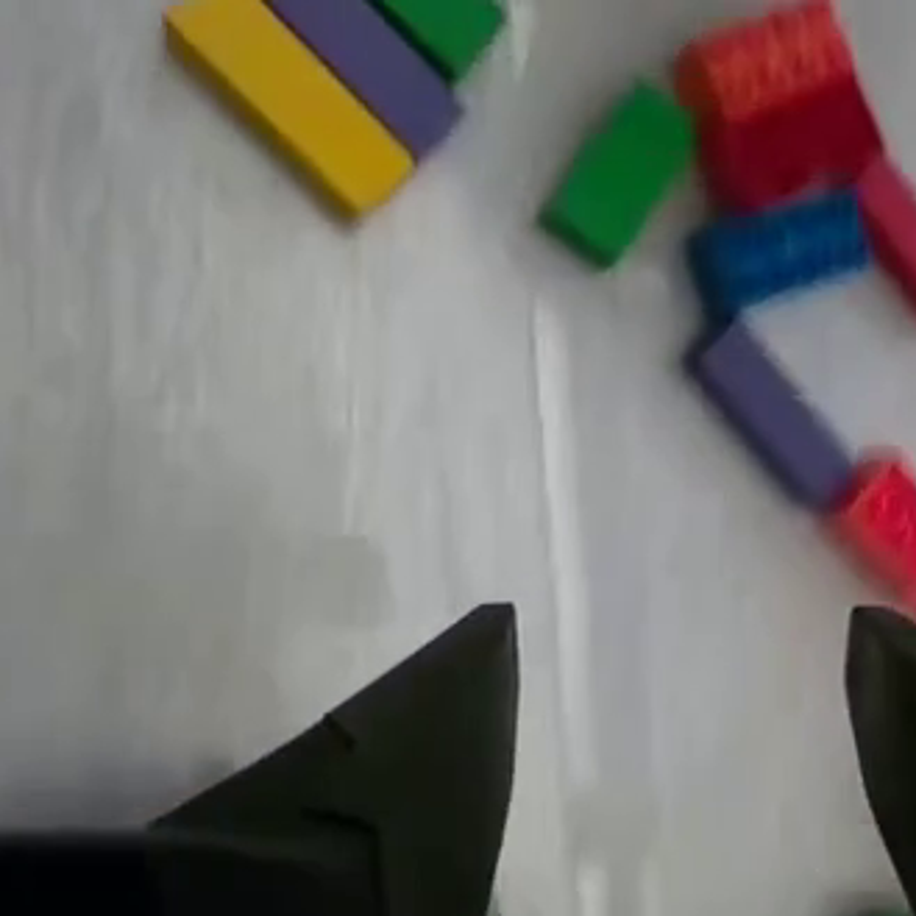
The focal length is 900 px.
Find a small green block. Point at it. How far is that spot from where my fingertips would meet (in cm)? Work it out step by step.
Where the fingertips would meet: pixel (677, 652), depth ≈ 10.9 cm
Small green block: pixel (619, 171), depth ≈ 31.0 cm
Ahead = object depth − fingertip depth = 31.0 − 10.9 = 20.1 cm
Right of the fingertips ≈ 0.0 cm
Down from the fingertips ≈ -13.2 cm
Distance = √(ahead² + right² + down²) = √(20.1² + 0.0² + (-13.2)²) = 24.0 cm
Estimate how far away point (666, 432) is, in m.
0.333
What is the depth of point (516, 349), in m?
0.311
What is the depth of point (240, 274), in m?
0.277
